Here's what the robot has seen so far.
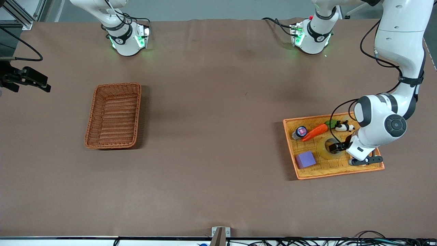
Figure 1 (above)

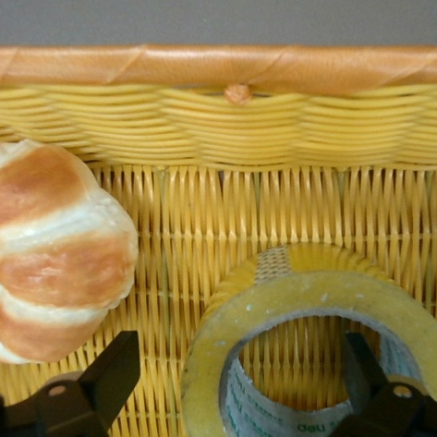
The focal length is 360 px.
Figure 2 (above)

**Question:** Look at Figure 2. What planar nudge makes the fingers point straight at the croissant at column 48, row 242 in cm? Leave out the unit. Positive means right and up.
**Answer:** [-7.0, 5.6]

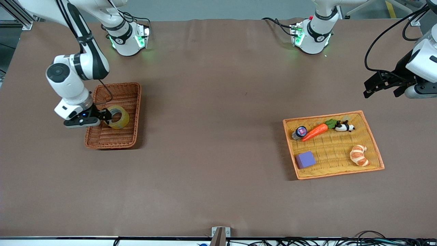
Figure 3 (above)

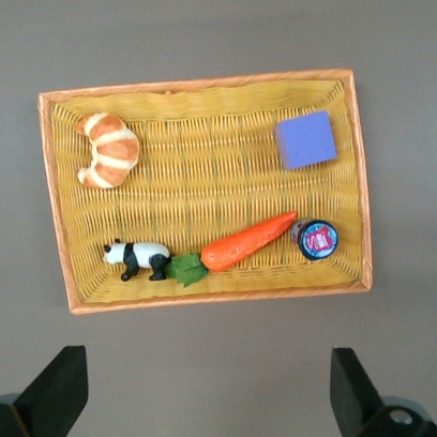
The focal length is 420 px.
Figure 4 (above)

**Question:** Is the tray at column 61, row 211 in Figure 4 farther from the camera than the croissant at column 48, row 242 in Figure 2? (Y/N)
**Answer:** Y

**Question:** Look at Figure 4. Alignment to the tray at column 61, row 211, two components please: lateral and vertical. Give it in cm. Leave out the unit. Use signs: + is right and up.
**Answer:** [-21.3, 3.5]

